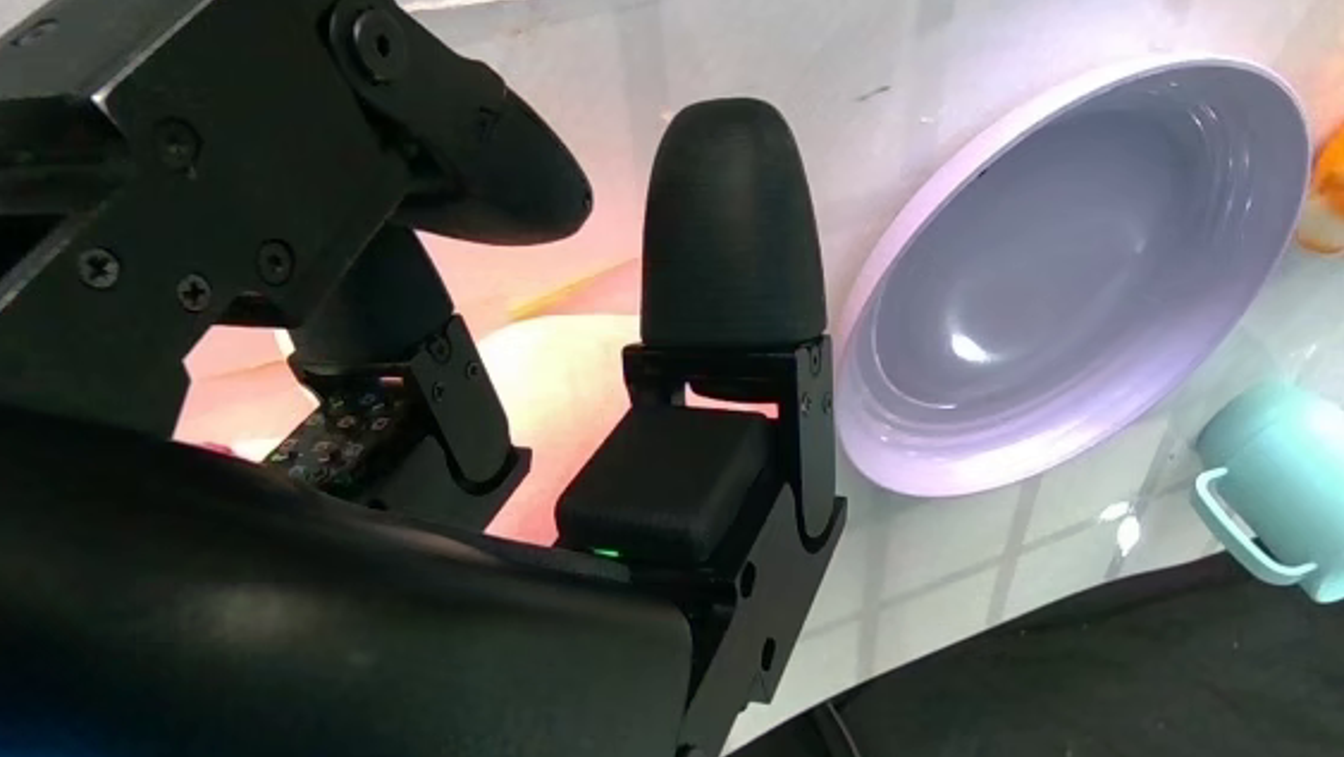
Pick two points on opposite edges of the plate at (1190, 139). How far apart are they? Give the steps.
True size ≈ 18.8 cm
Edges: (863, 474), (1268, 69)
Size in the image = √((1268 - 863)² + (474 - 69)²) = 573 px
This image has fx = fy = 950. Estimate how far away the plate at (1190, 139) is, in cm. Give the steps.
Distance = focal length · true size / size in the image = 950 · 18.8 / 573 = 31.2 cm
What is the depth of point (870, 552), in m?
0.470
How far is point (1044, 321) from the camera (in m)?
0.378
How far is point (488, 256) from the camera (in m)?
0.265
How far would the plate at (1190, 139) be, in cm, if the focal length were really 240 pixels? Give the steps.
Distance = focal length · true size / size in the image = 240 · 18.8 / 573 = 7.9 cm
